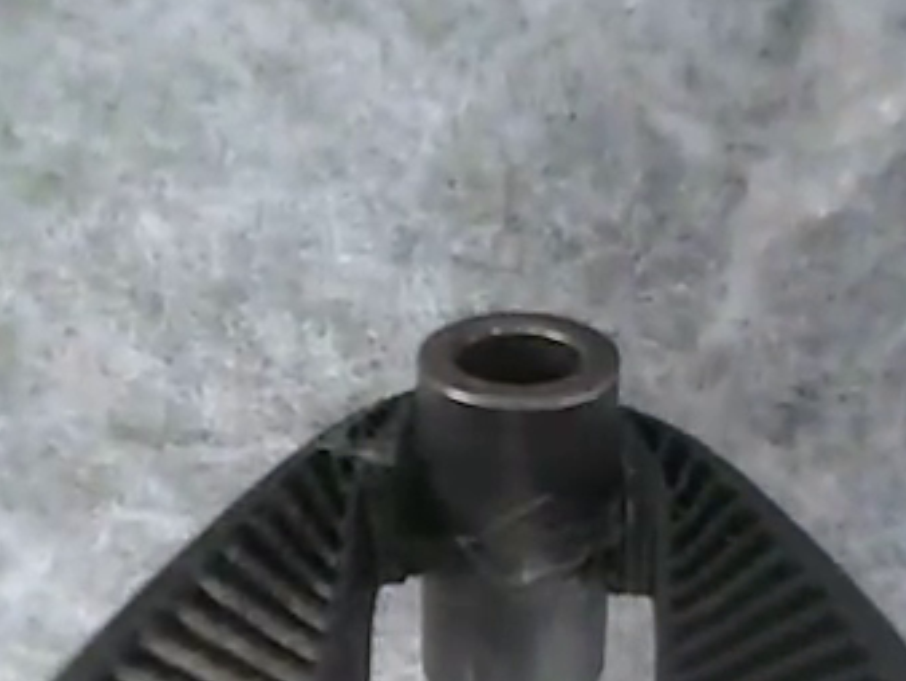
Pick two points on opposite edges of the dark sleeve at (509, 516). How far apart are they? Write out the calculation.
True size ~ 2.1 cm
Edges: (397, 508), (621, 524)
Size in the image = sqrt((621 - 397)**2 + (524 - 508)**2) = 225 px
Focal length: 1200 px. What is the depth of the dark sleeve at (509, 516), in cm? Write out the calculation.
Distance from the camera = focal length * true size / size in the image = 1200 * 2.1 / 225 = 11.2 cm
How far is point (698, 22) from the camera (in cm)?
13.0
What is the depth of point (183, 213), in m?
0.134
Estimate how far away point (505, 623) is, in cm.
11.3
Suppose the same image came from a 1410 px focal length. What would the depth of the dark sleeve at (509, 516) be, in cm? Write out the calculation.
Distance from the camera = focal length * true size / size in the image = 1410 * 2.1 / 225 = 13.2 cm
